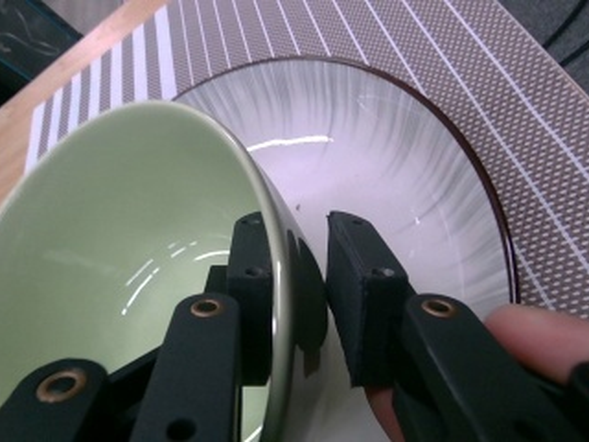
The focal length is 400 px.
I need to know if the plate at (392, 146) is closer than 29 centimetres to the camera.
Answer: yep
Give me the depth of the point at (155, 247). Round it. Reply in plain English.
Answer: Its depth is about 17 centimetres.
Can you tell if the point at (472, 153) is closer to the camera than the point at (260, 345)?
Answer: nope
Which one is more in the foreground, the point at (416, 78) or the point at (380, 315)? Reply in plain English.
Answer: That would be the point at (380, 315).
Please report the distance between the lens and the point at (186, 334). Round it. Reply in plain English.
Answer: 6 centimetres.
